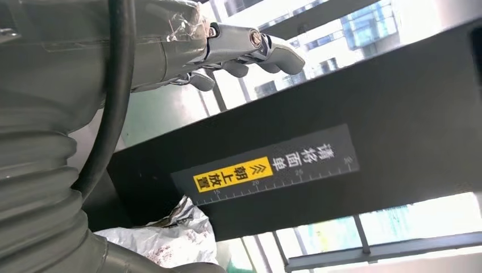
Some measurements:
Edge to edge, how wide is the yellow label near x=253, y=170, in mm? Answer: Roughly 21 mm.
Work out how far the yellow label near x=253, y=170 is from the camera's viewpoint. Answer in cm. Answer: Roughly 26.3 cm from the viewpoint.
